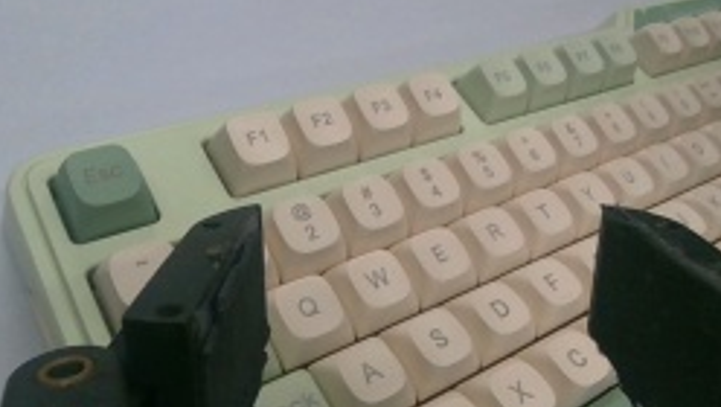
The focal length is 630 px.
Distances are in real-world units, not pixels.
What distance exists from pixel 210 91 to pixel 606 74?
138mm

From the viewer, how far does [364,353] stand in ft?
0.44

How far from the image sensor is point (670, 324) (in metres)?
0.08

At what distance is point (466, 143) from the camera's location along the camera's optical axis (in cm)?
18.9

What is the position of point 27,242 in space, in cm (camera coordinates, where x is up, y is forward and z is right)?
(-0.9, 13.7, -7.2)

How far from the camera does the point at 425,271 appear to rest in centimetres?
15.0

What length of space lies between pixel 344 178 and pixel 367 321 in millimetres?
43

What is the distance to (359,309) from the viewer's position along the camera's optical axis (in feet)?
0.46

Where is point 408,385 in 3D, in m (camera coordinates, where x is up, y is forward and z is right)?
(-0.039, 0.131, 0.010)

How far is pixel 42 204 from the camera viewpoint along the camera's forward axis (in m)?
0.14

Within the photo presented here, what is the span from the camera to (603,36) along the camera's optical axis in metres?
0.23

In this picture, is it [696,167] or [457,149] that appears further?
[696,167]

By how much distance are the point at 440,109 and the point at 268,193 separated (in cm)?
5.8

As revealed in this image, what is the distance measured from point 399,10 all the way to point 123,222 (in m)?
0.19

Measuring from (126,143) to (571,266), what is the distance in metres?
0.12

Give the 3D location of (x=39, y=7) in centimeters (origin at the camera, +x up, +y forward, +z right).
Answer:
(7.1, 23.3, -11.6)

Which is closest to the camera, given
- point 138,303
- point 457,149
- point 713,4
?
point 138,303

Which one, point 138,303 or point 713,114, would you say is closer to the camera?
point 138,303

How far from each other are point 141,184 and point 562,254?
0.11 meters

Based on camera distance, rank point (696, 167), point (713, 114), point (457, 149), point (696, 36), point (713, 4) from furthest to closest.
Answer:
point (713, 4) → point (696, 36) → point (713, 114) → point (696, 167) → point (457, 149)

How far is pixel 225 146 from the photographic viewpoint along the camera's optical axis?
0.16 metres

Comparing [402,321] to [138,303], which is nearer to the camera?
[138,303]

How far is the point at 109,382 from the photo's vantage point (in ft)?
0.21
